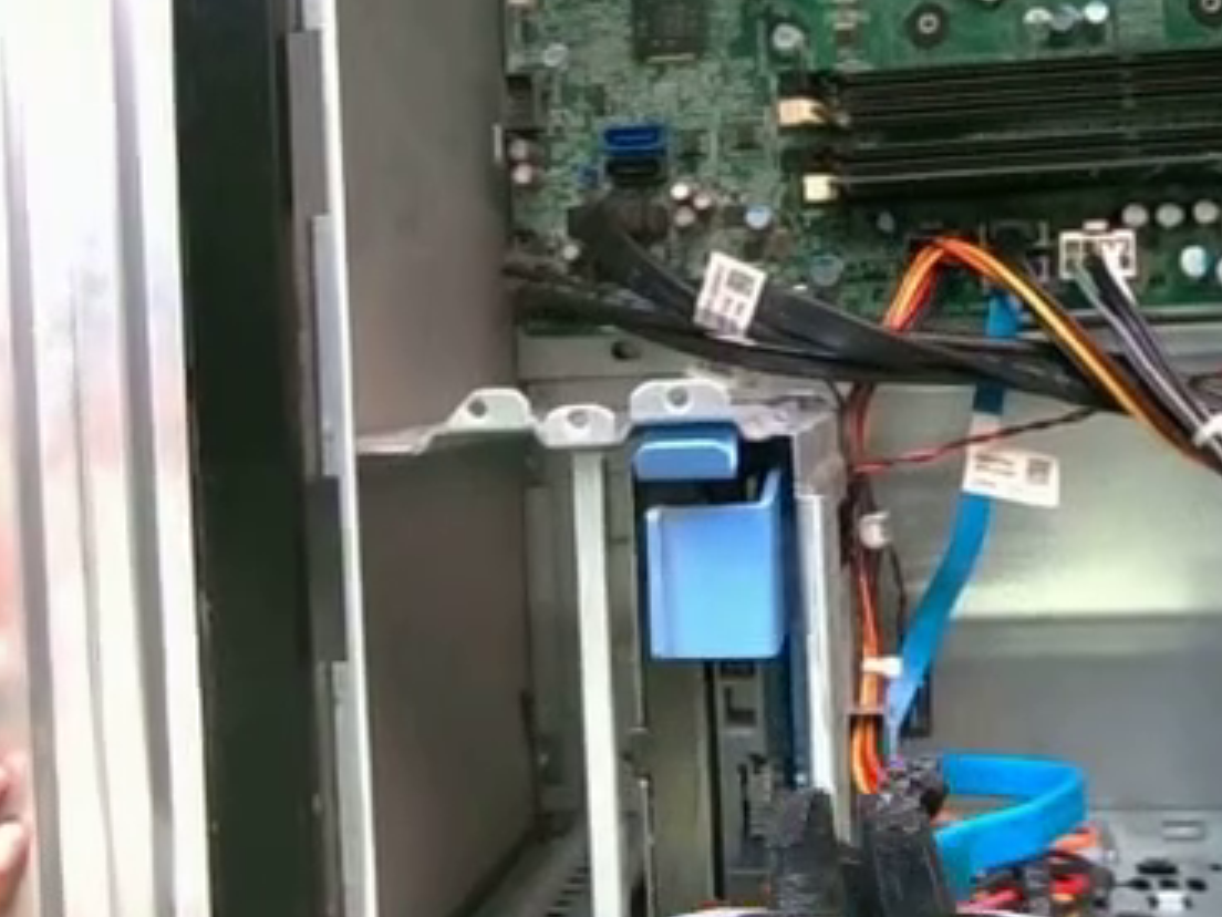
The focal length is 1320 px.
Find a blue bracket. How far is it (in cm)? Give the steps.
Pixel: (715, 549)
Edge pixels: (704, 425), (724, 660)
Apparent span = √((724 - 704)² + (660 - 425)²) = 236 px
True span ≈ 4.1 cm
Depth = focal length · true span / apparent span = 1320 · 4.1 / 236 = 22.9 cm
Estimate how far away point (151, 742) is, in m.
0.414
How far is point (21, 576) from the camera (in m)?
0.420
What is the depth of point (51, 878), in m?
0.417
